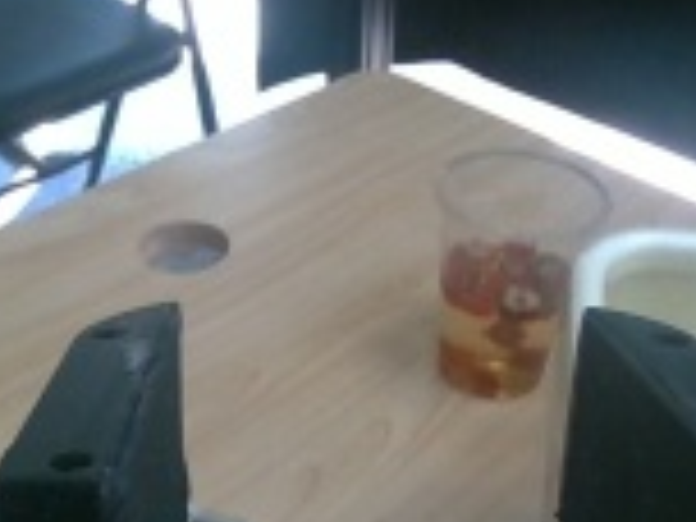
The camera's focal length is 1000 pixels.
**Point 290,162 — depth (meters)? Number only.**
0.619

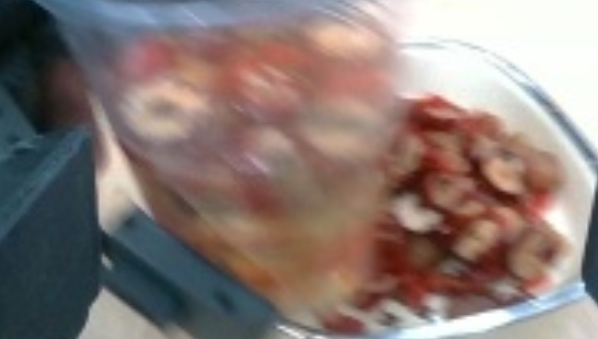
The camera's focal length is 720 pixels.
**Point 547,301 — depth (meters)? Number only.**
0.220

